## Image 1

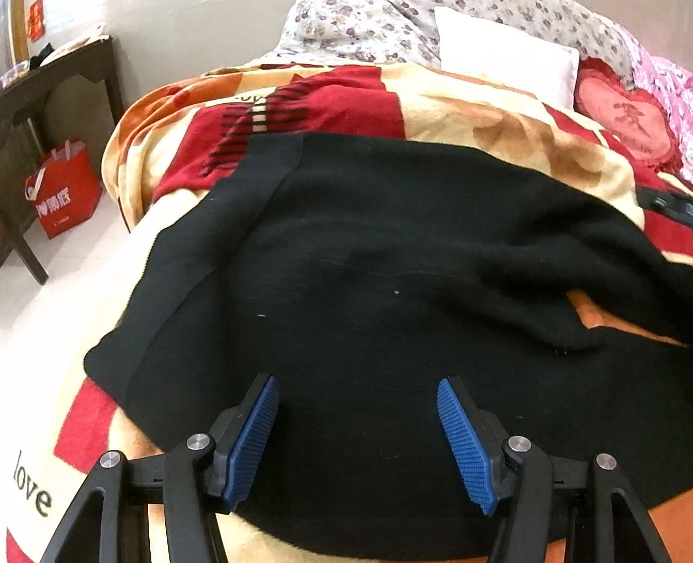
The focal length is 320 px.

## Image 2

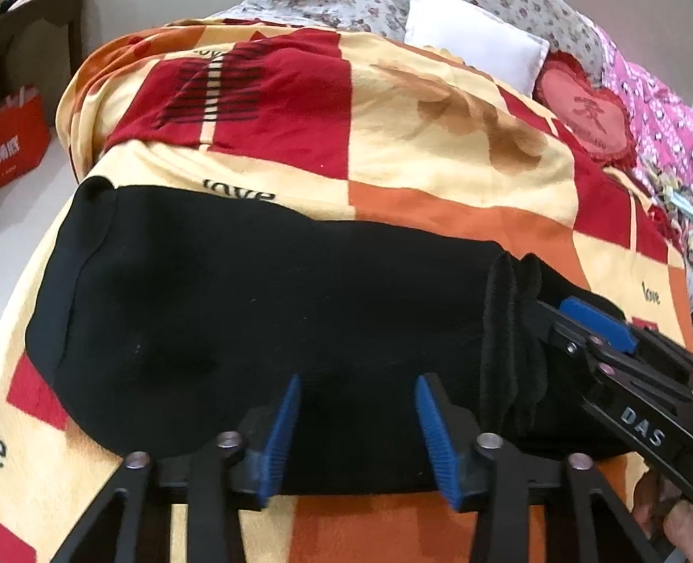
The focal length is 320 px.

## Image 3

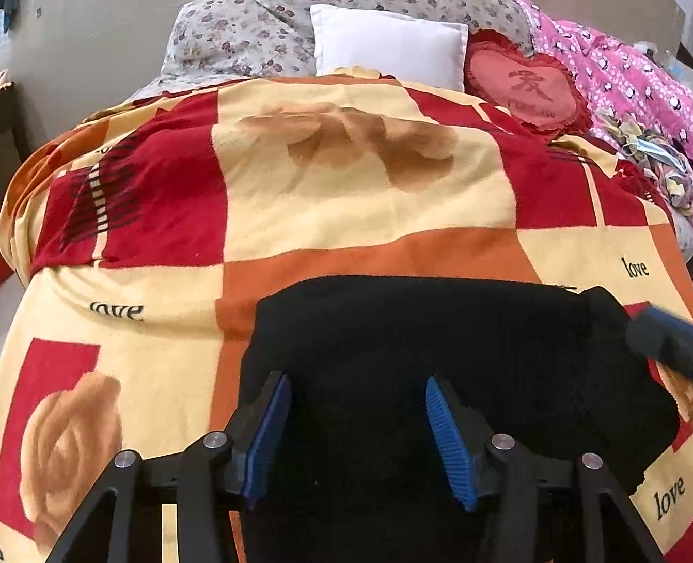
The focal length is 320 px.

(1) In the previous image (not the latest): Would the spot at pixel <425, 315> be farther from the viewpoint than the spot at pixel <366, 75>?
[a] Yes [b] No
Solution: [b]
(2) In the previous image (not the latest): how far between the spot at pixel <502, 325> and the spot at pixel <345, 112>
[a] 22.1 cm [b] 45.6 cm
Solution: [a]
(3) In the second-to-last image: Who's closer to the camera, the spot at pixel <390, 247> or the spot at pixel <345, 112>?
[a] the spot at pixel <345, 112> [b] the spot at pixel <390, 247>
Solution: [b]
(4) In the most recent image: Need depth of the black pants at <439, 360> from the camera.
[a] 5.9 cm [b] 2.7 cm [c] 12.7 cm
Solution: [c]
